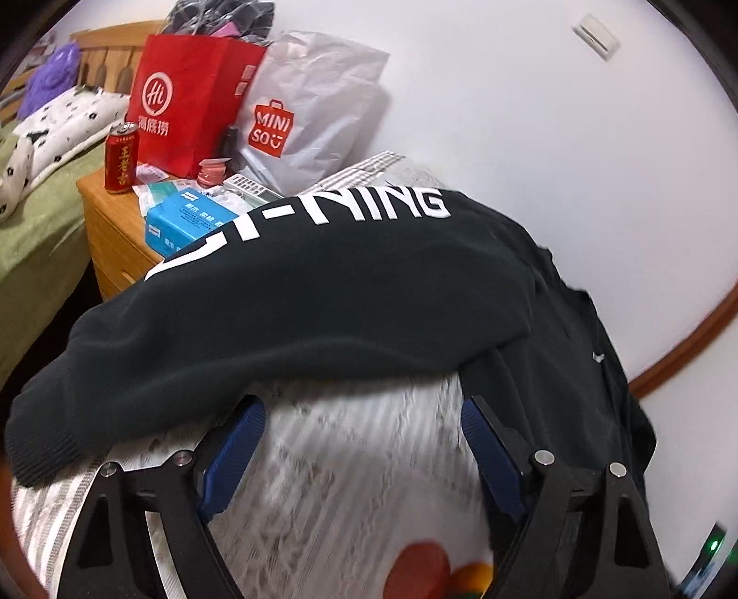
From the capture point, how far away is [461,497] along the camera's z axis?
0.129 metres

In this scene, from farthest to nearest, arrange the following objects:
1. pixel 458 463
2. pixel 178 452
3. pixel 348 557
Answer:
1. pixel 458 463
2. pixel 348 557
3. pixel 178 452

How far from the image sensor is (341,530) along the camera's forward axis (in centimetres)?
9.2

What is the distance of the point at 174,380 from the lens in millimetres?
80

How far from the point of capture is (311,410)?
12.3 centimetres

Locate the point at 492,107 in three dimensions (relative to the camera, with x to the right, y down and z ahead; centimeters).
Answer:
(22.8, -35.9, 41.3)

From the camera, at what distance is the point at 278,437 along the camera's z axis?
0.107m

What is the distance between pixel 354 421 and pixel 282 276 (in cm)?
8.7

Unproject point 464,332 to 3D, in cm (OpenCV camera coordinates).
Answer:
(7.2, 2.4, 20.8)

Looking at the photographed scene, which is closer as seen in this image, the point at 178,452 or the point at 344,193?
the point at 178,452

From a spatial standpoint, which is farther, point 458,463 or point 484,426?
point 458,463

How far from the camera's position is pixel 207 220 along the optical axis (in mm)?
306

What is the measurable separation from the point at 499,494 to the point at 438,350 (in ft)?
0.404

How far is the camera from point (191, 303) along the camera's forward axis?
111 mm

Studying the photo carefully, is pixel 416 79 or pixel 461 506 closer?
pixel 461 506

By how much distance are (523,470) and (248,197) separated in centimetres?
50.1

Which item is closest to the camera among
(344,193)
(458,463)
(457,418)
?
(458,463)

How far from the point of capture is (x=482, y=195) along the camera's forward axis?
0.514 metres

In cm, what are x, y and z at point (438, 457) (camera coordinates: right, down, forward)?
(3.9, 8.7, 14.0)

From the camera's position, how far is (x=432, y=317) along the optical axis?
0.664 feet

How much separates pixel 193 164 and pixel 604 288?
88.3 cm

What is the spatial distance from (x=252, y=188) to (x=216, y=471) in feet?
1.604
